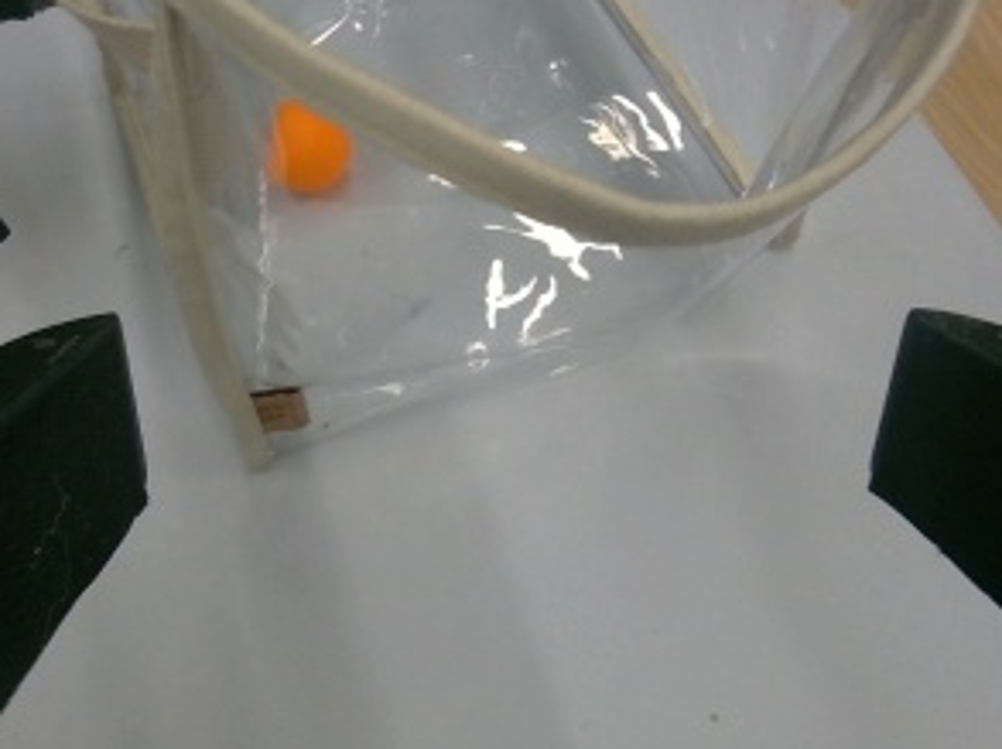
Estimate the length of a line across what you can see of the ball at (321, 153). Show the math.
True size ≈ 3.5 cm
Edge pixels: (272, 143), (349, 159)
Apparent size = √((349 - 272)² + (159 - 143)²) = 79 px
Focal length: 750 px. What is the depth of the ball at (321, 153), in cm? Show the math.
Depth = focal length × true size / apparent size = 750 × 3.5 / 79 = 33.2 cm
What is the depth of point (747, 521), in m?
0.285
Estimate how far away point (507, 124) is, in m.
0.347
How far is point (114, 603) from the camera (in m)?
0.284
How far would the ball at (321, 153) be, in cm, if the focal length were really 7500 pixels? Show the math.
Depth = focal length × true size / apparent size = 7500 × 3.5 / 79 = 332.3 cm
